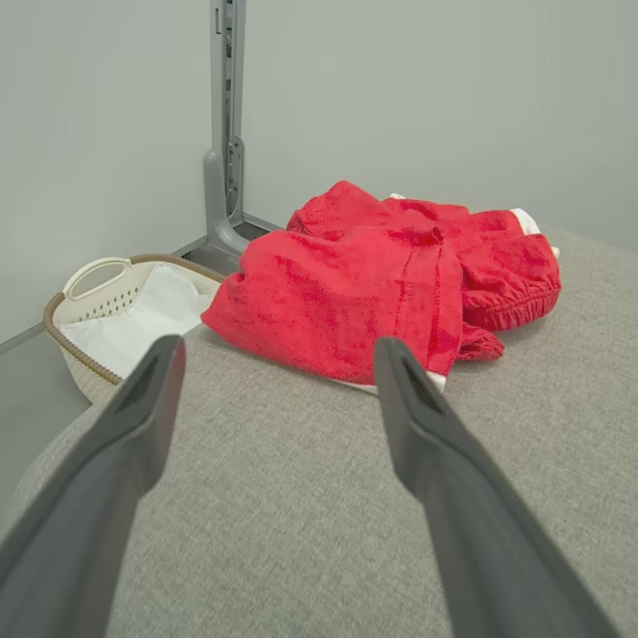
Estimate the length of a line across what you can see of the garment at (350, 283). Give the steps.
True size ≈ 19.1 cm
Endpoints: (238, 265), (545, 315)
Size in pixels = √((545 − 238)² + (315 − 265)²) = 311 px
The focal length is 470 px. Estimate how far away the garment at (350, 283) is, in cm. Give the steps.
Depth = focal length × true size / size in pixels = 470 × 19.1 / 311 = 28.9 cm
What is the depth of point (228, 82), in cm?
82.2
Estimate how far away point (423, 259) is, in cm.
27.2
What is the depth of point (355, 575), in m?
0.19
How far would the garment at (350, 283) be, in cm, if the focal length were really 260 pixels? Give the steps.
Depth = focal length × true size / size in pixels = 260 × 19.1 / 311 = 16.0 cm
